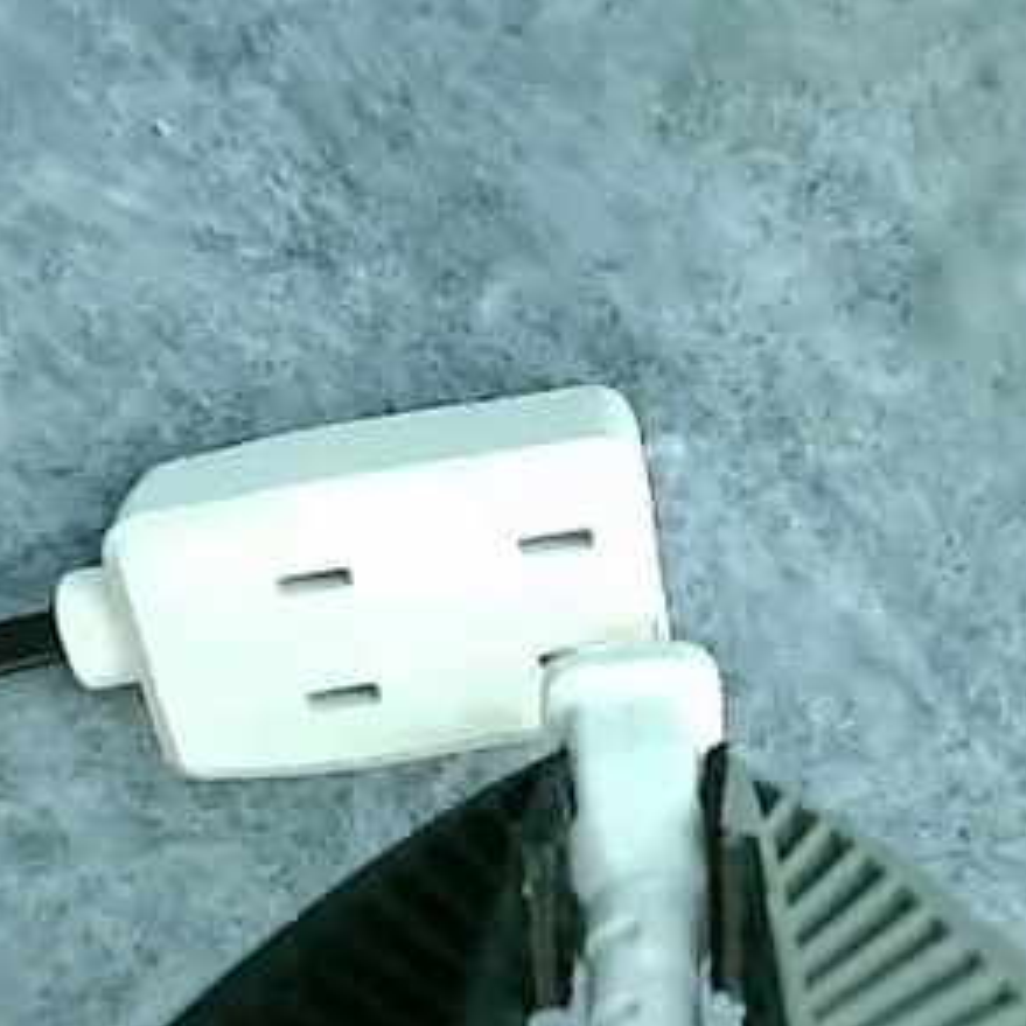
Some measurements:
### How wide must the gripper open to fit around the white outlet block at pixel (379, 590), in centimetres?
3.2 centimetres

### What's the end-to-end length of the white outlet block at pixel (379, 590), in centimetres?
5.6 centimetres

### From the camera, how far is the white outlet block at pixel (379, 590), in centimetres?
14.2 centimetres

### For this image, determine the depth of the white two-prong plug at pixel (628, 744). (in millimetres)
135 millimetres

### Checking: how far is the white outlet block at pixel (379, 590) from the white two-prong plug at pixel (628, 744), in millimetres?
27 millimetres

